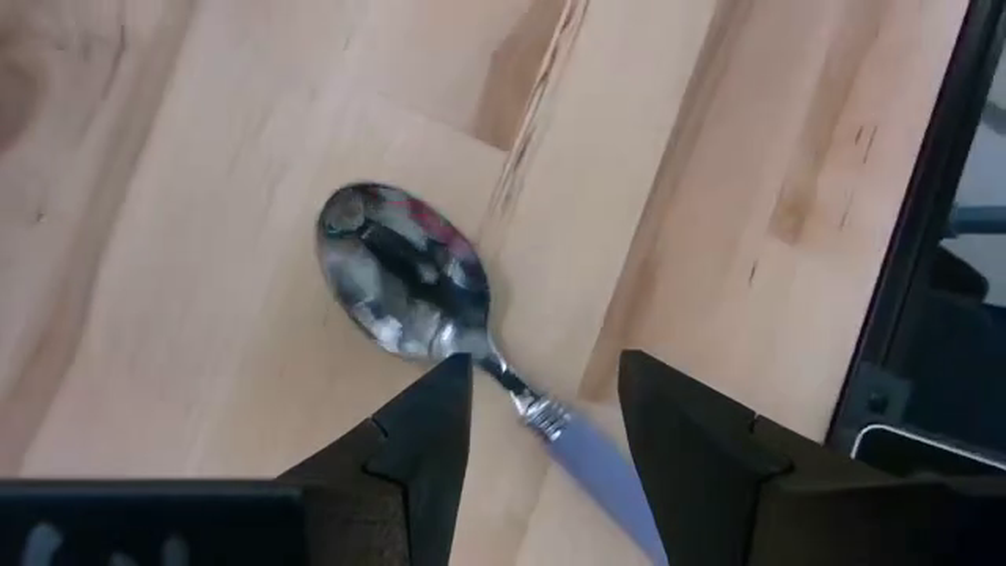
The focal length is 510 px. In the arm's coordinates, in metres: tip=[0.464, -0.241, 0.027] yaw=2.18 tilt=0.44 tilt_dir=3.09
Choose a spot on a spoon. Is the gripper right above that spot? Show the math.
Spoon: at (406, 280)
Spot straight below the gripper: (521, 361)
Offset right in the picture: about -0.030 m
Offset up in the picture: about 0.021 m
Picture right, in the arm's axes = (cos(yaw), sin(yaw)) = (cos(2.18), sin(2.18)) = (-0.572, 0.820)
Picture up, in the arm's axes = (-sin(yaw), cos(yaw)) = (-0.820, -0.572)
Move = offset right * picture right + offset up * picture up = -0.030 * (-0.572, 0.820) + 0.021 * (-0.820, -0.572) = (0.000, -0.037) m
Target = tip + move = (0.464, -0.241) + (0.000, -0.037) = (0.464, -0.278) m
Length of the move = sqrt(0.000^2 + (-0.037)^2) = 0.037 m
Lined up (within 0.02 m)? 0.037 >= 0.02, so no
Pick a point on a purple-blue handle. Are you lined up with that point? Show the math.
Purple-blue handle: at (585, 450)
Spot straight below the gripper: (521, 361)
Offset right in the picture: about 0.018 m
Offset up in the picture: about -0.023 m
Picture right, in the arm's axes = (cos(yaw), sin(yaw)) = (cos(2.18), sin(2.18)) = (-0.572, 0.820)
Picture up, in the arm's axes = (-sin(yaw), cos(yaw)) = (-0.820, -0.572)
Move = offset right * picture right + offset up * picture up = 0.018 * (-0.572, 0.820) + (-0.023) * (-0.820, -0.572) = (0.009, 0.028) m
Target = tip + move = (0.464, -0.241) + (0.009, 0.028) = (0.473, -0.213) m
Length of the move = sqrt(0.009^2 + 0.028^2) = 0.029 m
Lined up (within 0.02 m)? 0.029 >= 0.02, so no
